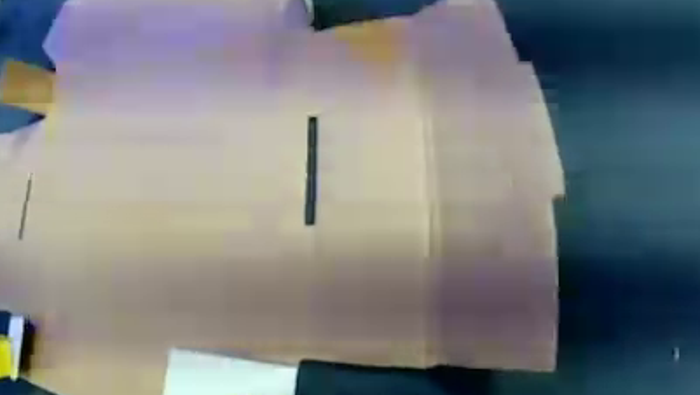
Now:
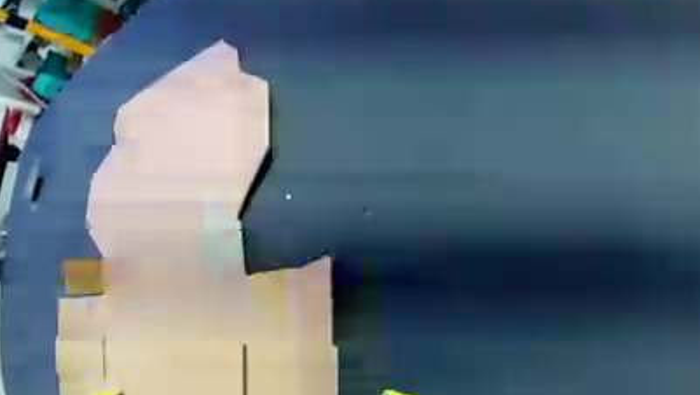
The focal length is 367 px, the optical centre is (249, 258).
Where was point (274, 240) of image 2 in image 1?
[359, 0]
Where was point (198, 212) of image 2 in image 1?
out of view
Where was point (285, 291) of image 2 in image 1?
[389, 39]
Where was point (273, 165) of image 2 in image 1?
out of view
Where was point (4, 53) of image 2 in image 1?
out of view
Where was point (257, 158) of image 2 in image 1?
out of view
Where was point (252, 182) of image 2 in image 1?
out of view
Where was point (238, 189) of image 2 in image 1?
out of view
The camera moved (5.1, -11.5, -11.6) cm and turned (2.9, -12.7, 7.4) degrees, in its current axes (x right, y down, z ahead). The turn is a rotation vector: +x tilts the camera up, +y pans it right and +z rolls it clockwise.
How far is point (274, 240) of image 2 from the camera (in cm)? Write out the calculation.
In image 1: (359, 0)
Lens distortion: too large to triangulate
Depth by eye ~ 24.4 cm
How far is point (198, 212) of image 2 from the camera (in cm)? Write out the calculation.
In image 1: out of view, so can't triangulate
Depth by eye ~ 29.5 cm
